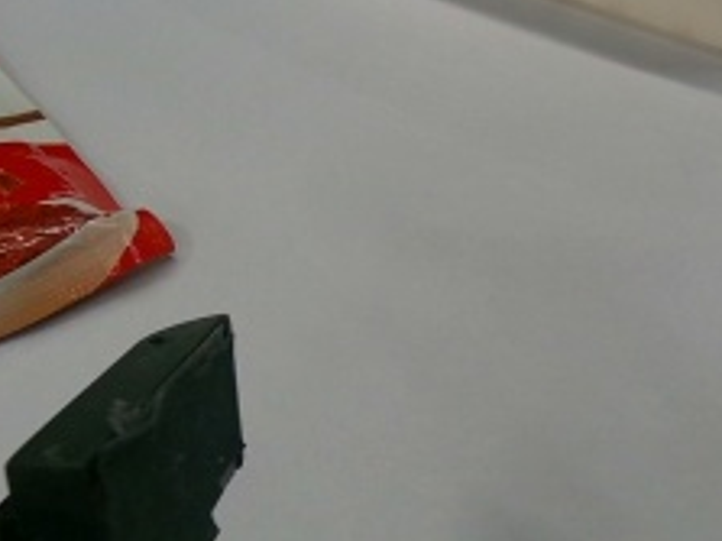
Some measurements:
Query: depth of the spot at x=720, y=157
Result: 20.7 centimetres
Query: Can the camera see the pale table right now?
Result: yes
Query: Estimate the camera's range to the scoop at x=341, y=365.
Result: not in view
